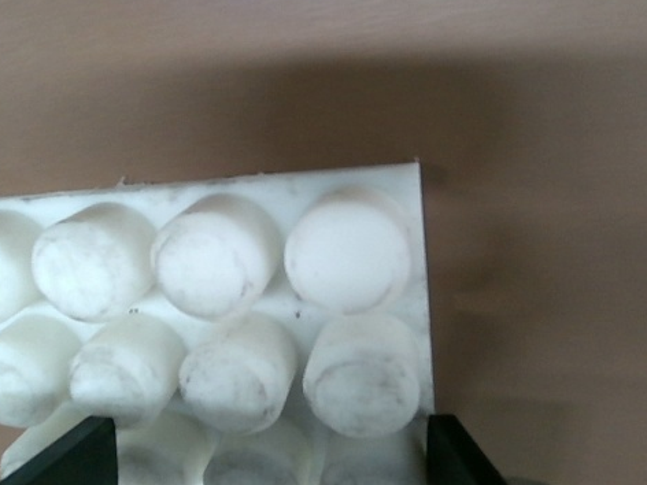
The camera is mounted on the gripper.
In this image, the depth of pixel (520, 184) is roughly twelve centimetres.
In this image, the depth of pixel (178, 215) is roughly twelve centimetres.
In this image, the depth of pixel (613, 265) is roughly thirteen centimetres.
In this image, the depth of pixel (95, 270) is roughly twelve centimetres.
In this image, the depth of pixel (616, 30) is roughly eleven centimetres.
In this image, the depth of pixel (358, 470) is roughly thirteen centimetres.
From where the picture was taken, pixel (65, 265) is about twelve centimetres away.
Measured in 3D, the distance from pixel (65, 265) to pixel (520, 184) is eleven centimetres.
